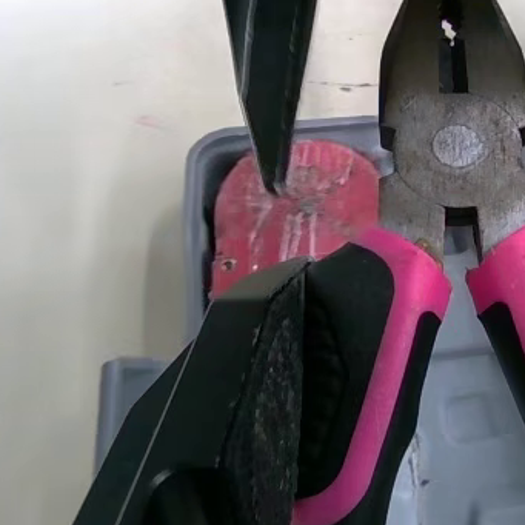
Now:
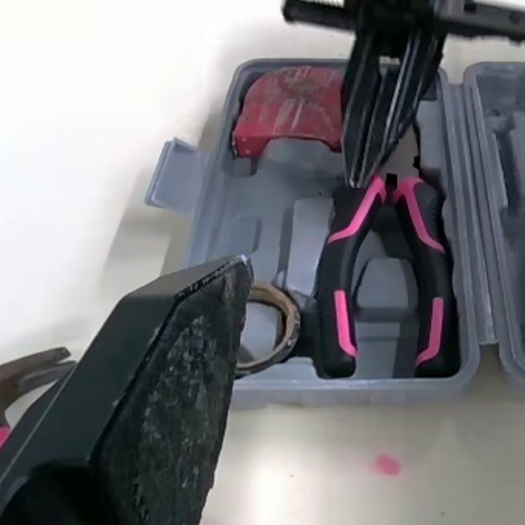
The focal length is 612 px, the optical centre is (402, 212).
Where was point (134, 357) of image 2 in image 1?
on the gripper
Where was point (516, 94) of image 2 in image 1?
out of view
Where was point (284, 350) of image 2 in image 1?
out of view
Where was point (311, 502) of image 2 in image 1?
out of view
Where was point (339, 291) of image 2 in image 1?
out of view
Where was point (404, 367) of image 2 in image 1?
out of view
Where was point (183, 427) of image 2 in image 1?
on the gripper
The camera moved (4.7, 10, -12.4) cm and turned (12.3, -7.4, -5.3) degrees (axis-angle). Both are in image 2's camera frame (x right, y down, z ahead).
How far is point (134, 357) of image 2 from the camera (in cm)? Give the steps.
Same point in image 1: it moves with the camera, so can't triangulate
Depth by eye ≈ 6.4 cm
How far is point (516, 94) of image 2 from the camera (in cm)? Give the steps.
Same point in image 1: out of view, so can't triangulate
Depth by eye ≈ 34.6 cm
